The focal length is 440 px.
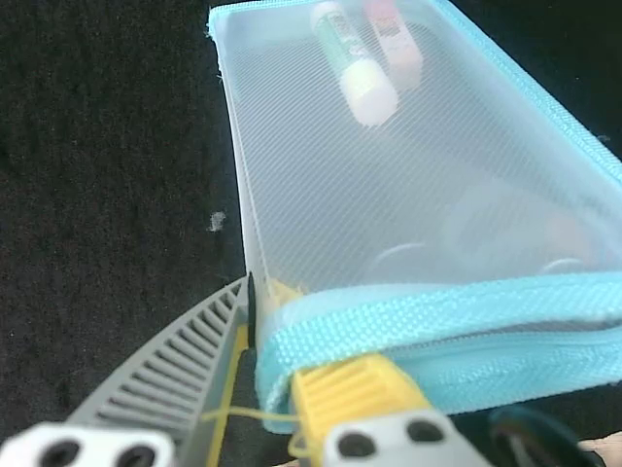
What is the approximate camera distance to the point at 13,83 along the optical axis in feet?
1.04

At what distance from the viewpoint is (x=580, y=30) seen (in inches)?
13.07

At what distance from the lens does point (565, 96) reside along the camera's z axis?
1.078 ft

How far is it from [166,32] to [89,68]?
0.06 meters

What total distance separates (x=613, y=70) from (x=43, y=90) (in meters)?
0.42

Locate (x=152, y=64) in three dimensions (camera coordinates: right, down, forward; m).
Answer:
(-0.114, -0.122, 0.317)

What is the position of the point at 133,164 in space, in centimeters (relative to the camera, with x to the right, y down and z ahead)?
(-11.9, -4.7, 29.7)

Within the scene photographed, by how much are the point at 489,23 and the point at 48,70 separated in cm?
33.0

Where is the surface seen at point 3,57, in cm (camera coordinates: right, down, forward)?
(-22.7, -13.0, 32.3)

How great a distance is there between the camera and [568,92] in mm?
329

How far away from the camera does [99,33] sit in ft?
1.06

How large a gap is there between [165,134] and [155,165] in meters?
0.02

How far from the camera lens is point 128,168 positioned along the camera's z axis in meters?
0.30

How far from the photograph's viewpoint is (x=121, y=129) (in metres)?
0.30

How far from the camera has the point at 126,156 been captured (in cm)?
29.8

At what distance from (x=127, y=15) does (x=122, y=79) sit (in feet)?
0.17

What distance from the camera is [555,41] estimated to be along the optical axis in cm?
33.3

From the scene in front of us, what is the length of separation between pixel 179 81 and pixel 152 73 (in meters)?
0.02
